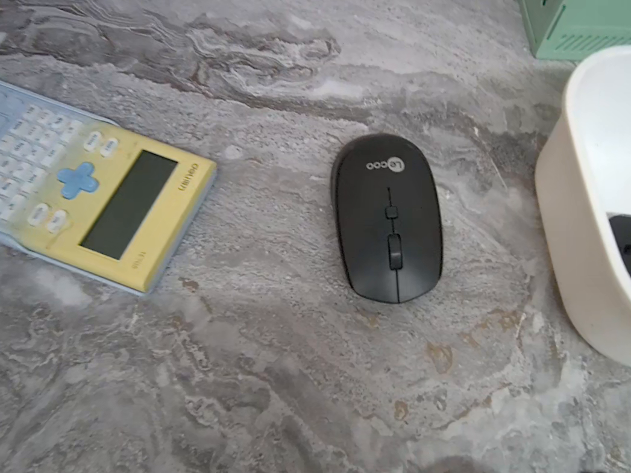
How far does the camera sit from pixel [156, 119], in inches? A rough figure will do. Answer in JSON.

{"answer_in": 11}

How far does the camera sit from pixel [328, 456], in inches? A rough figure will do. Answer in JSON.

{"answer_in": 7}

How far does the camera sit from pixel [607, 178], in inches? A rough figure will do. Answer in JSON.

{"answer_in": 9}

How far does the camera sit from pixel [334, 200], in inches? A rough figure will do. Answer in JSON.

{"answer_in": 9}

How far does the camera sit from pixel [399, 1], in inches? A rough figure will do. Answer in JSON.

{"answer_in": 12}

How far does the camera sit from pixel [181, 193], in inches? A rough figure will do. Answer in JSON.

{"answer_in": 9}

